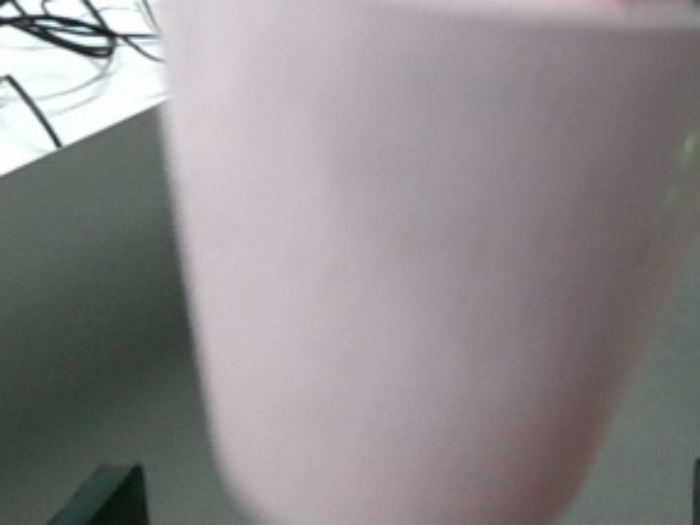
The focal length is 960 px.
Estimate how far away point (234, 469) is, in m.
0.162
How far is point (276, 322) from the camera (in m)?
0.137
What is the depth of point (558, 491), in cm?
16.2
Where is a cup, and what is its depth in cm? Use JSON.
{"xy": [455, 204], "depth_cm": 12.2}
